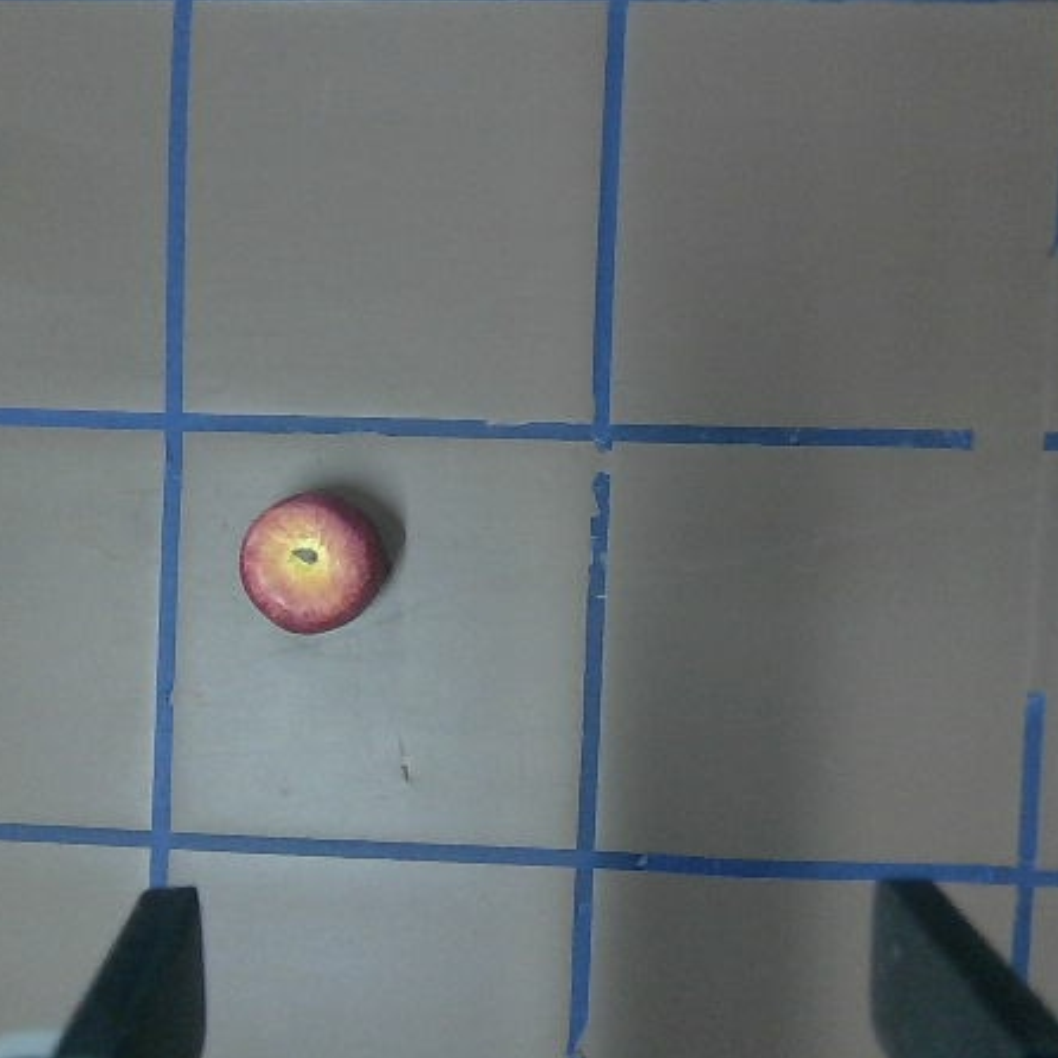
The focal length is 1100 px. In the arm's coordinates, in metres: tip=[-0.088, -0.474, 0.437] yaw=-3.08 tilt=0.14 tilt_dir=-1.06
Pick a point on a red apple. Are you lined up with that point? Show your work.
Red apple: at (314, 565)
Going straight down, the gripper lands at: (524, 622)
Error right in the picture ≈ -0.104 m
Error up in the picture ≈ 0.036 m
Picture right, in the arm's axes = (cos(yaw), sin(yaw)) = (cos(-3.08), sin(-3.08)) = (-0.998, -0.062)
Picture up, in the arm's axes = (-sin(yaw), cos(yaw)) = (0.062, -0.998)
Move = error right × picture right + error up × picture up = -0.104 × (-0.998, -0.062) + 0.036 × (0.062, -0.998) = (0.106, -0.029) m
Target = tip + move = (-0.088, -0.474) + (0.106, -0.029) = (0.018, -0.503) m
Distance to move = √(0.106² + (-0.029)²) = 0.110 m
Lined up (within 0.02 m)? 0.110 ≥ 0.02, so no
